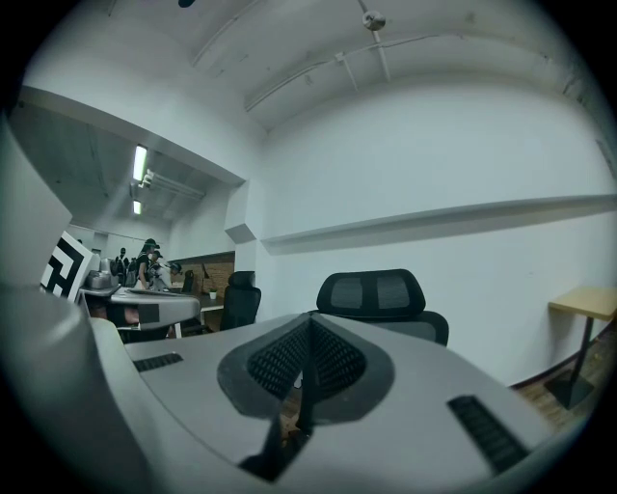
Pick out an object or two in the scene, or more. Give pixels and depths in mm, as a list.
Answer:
- headrest [371,293]: 472 mm

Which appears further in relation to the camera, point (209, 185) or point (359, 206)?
point (209, 185)

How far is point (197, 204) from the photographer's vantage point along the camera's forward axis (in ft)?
9.35

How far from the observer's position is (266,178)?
1.48 m

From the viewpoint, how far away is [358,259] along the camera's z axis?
40.25 inches

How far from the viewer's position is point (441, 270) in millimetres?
731

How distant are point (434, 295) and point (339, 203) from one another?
0.89 meters

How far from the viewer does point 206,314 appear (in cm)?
210.5

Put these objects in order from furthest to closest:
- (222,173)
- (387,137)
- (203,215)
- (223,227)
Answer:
(203,215) > (223,227) > (222,173) > (387,137)

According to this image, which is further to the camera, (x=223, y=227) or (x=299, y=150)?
(x=223, y=227)

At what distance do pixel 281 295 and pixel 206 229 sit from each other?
6.591 ft

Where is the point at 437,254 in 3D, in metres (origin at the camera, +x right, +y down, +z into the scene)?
(0.813, 0.056, 0.757)

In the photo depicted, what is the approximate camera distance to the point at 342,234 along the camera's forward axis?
3.633 feet

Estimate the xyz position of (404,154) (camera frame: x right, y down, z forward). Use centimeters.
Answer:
(65.4, -63.3, 81.1)

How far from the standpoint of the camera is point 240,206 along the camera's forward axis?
1366 millimetres

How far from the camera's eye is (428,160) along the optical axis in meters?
0.72

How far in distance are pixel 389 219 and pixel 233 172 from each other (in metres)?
1.49

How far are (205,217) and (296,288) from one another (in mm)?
2368
